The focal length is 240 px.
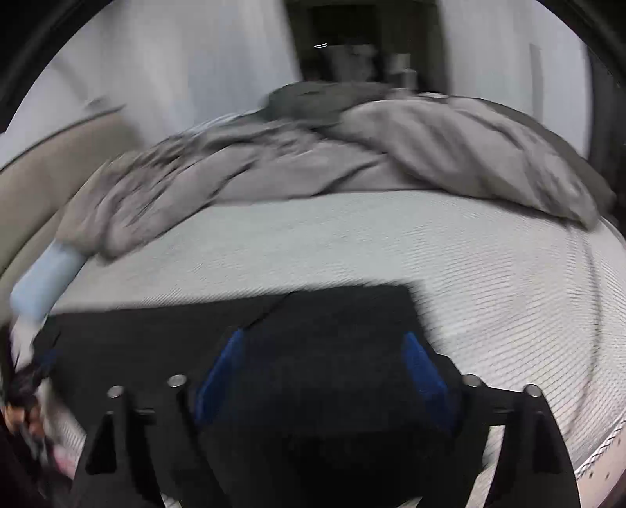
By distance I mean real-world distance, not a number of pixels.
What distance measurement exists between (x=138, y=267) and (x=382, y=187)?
0.641 m

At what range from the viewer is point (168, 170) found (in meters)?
0.670

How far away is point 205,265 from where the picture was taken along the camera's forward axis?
0.440 metres

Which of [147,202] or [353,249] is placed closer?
[353,249]

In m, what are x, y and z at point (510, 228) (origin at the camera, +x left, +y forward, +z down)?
(-0.349, 0.328, -0.066)

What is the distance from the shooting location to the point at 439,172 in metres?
0.402

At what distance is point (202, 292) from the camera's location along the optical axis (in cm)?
38.0

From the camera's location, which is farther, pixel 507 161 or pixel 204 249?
pixel 204 249

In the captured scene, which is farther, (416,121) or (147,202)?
(147,202)

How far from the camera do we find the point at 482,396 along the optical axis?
2.37 inches

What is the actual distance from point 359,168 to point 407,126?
0.145 m

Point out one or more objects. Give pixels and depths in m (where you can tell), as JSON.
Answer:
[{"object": "pale blue pillow", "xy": [43, 278]}, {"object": "pants", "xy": [332, 323]}, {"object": "beige headboard", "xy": [46, 168]}, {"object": "light grey ribbed mattress cover", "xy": [488, 273], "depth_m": 0.270}, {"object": "rumpled grey duvet", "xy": [351, 156], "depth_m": 0.504}]

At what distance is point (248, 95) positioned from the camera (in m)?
1.374

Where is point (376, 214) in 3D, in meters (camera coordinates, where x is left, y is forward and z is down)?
(-0.114, 0.444, -0.097)

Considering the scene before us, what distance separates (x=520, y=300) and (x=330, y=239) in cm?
31.6

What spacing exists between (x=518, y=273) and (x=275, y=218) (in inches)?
18.73

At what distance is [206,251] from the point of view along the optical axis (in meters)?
0.477

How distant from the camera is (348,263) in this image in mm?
356
